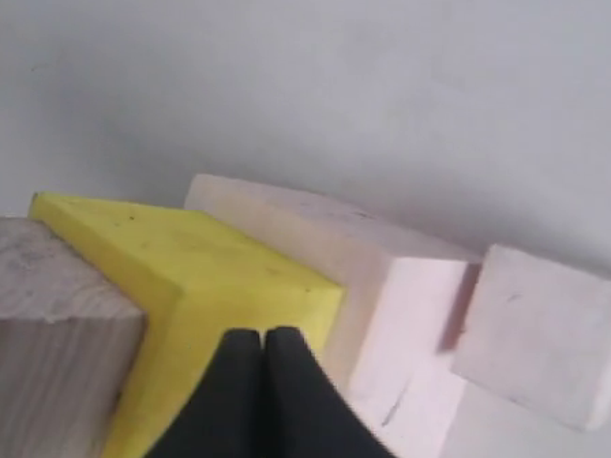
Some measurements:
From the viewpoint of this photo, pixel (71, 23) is 41 cm away.
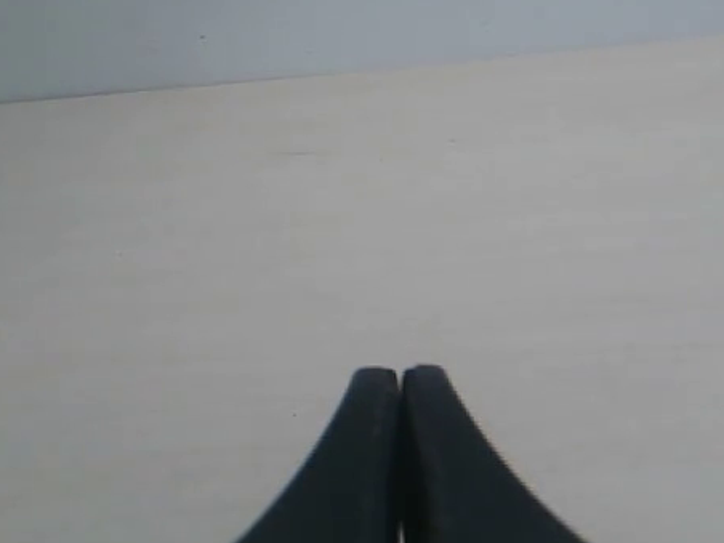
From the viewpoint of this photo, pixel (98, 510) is 34 cm away.
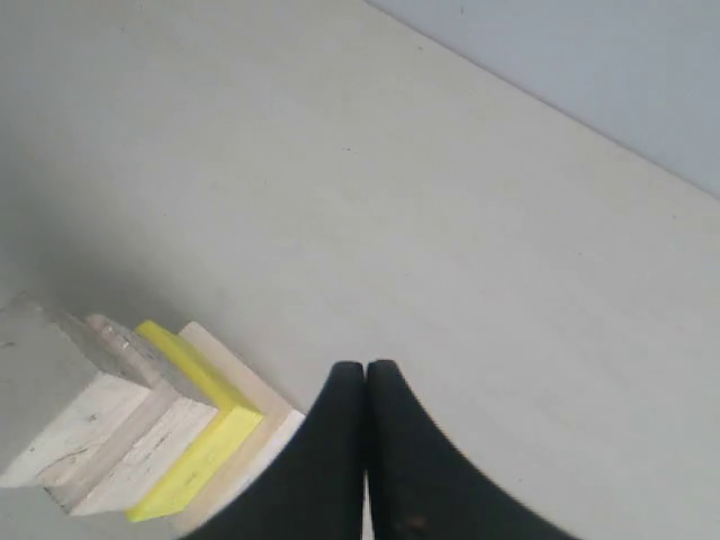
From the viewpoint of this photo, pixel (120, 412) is 18 cm away.
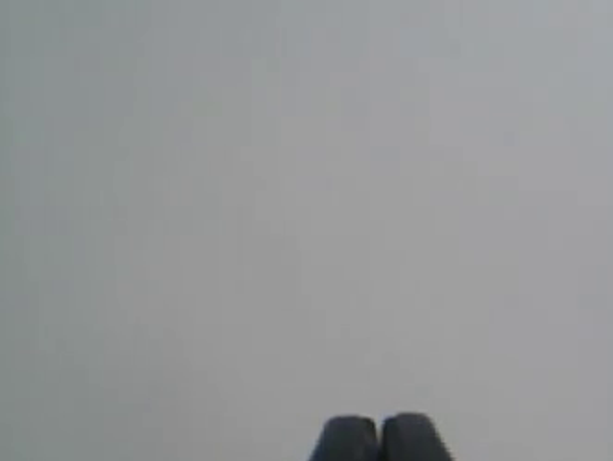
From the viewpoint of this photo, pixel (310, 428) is 67 cm away.
